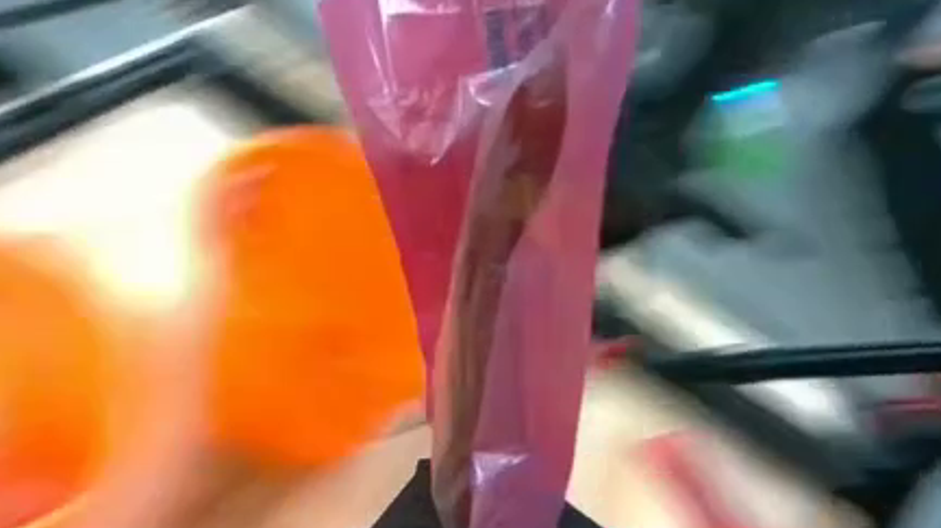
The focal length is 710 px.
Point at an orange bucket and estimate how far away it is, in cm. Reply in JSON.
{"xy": [285, 422], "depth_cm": 34.2}
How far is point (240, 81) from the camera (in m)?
0.635
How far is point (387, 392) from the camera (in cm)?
31.0
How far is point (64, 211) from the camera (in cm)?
45.4
